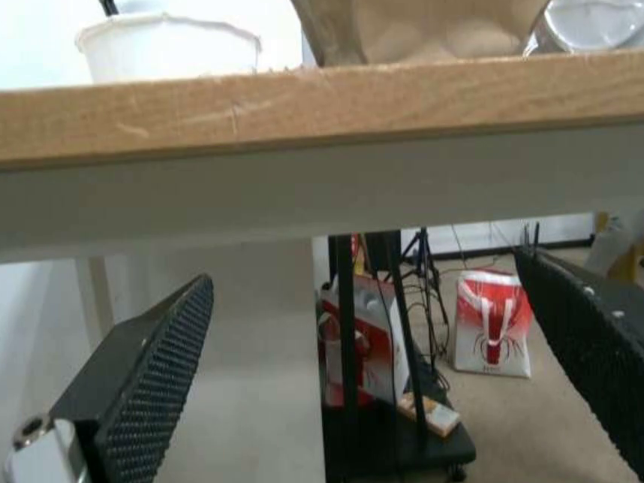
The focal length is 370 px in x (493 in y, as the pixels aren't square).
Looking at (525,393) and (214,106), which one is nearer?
(214,106)

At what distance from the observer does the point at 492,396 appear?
1353mm

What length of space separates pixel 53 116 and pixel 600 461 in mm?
1394

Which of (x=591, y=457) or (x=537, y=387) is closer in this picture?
(x=591, y=457)

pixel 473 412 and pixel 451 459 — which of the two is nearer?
pixel 451 459

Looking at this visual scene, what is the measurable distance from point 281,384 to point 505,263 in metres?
2.483

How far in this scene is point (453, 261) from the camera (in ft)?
9.933

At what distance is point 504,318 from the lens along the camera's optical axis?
4.616ft

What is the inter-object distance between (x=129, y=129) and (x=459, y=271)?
2838mm

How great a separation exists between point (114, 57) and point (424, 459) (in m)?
0.988

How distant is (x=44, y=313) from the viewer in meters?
0.838

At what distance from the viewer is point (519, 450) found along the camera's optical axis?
1.111m

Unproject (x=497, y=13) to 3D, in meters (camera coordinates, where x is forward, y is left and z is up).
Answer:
(0.185, -0.091, 0.089)

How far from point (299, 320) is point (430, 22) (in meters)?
0.725

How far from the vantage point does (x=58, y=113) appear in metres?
0.145

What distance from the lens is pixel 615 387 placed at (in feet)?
0.257

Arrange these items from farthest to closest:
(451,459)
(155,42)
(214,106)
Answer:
(451,459)
(155,42)
(214,106)

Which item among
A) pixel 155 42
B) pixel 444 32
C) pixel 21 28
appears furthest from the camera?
pixel 21 28

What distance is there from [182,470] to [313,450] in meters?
0.326

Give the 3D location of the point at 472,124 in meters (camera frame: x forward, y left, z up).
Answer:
(0.152, -0.064, 0.037)

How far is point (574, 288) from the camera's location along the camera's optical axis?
0.092 metres

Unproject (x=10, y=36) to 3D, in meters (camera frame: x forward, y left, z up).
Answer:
(0.747, 0.628, 0.310)

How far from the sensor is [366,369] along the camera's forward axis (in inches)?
45.09
